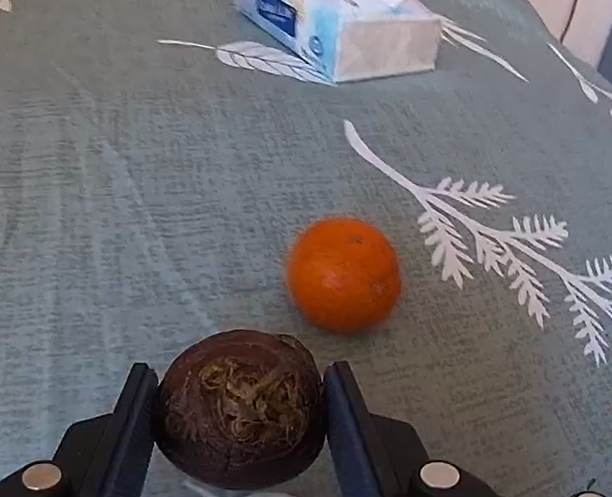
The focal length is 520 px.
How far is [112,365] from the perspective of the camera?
15.6cm

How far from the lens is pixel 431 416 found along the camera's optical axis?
0.550 feet

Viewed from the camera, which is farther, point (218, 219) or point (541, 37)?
point (541, 37)

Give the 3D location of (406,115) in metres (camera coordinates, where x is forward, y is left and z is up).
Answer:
(0.290, -0.059, 0.076)

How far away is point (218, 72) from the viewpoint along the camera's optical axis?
284 mm

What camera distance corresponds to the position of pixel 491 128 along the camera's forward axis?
0.31 m

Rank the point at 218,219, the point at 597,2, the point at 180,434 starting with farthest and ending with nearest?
the point at 597,2
the point at 218,219
the point at 180,434

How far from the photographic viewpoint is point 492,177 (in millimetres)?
271

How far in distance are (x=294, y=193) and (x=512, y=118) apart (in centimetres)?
18.2

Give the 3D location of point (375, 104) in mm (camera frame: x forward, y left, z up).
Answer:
(290, -41, 81)

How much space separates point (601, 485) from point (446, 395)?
2.87 inches

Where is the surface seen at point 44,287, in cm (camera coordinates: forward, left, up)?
(16.9, 9.2, -1.4)

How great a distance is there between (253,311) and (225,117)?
11.5 cm

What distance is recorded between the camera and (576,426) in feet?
0.57

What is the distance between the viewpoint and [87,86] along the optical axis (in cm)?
25.5

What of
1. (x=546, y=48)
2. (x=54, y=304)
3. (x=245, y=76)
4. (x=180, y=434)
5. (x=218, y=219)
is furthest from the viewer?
(x=546, y=48)

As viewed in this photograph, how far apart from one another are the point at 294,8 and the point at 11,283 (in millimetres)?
229

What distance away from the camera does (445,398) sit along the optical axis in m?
0.17

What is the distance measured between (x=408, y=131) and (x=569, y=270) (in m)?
0.11

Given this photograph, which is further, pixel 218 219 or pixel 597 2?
pixel 597 2

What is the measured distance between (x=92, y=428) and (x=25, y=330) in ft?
0.28

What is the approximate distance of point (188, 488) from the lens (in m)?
0.14

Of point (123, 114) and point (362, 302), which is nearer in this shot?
point (362, 302)
